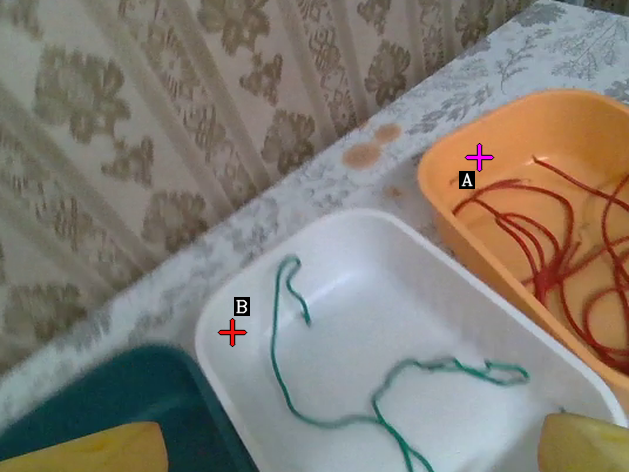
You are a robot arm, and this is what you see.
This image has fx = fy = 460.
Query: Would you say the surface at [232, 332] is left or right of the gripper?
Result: Left.
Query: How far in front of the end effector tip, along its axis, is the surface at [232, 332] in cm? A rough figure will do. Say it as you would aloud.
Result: Twenty-one centimetres.
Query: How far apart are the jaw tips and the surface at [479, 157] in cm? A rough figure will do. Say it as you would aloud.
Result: Thirty-three centimetres.
